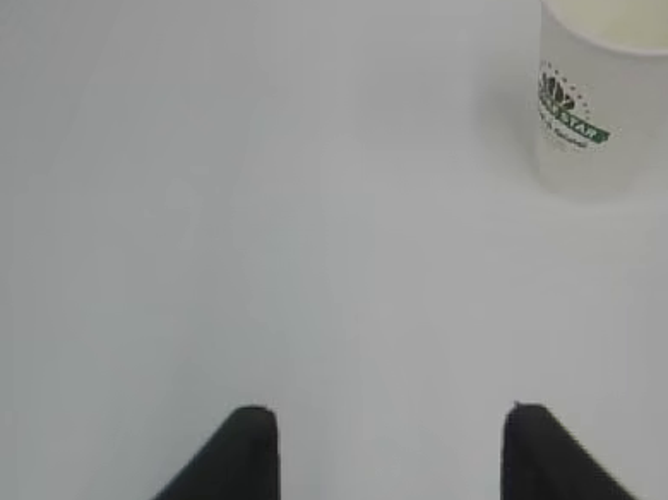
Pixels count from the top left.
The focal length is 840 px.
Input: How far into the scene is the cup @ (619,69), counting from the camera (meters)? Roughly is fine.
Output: Somewhere near 0.37 m.
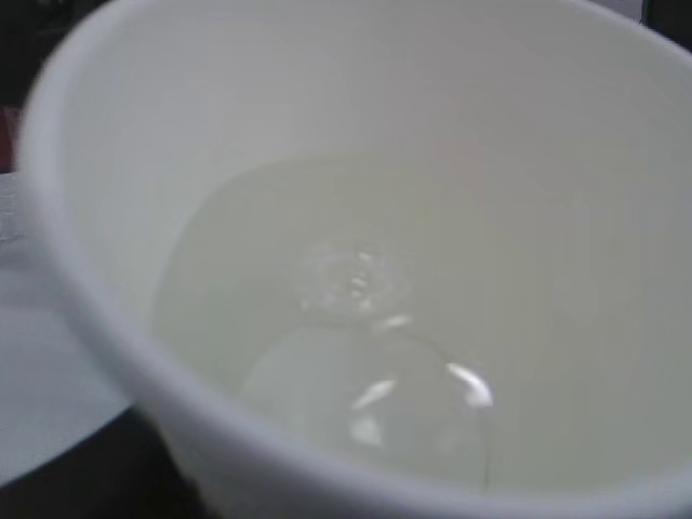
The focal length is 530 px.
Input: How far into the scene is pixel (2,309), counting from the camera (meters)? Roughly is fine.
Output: Somewhere near 0.21 m.
